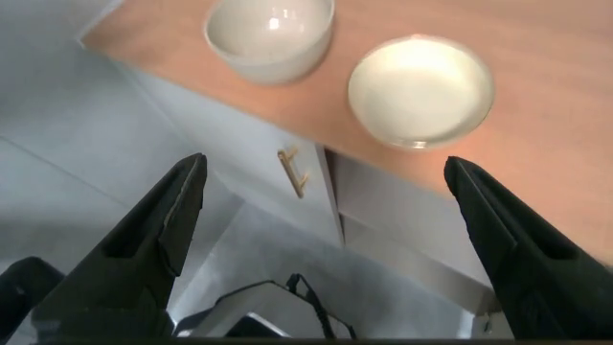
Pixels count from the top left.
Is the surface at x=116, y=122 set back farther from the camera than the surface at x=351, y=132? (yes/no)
Yes.
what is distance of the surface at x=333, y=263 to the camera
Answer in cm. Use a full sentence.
The distance from the camera to the surface at x=333, y=263 is 101.5 cm.
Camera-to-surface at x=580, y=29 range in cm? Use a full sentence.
The surface at x=580, y=29 has a depth from the camera of 38.5 cm.
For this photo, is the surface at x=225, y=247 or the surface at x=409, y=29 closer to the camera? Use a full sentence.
Looking at the surface at x=225, y=247 and the surface at x=409, y=29, what sits nearer the lens is the surface at x=409, y=29.
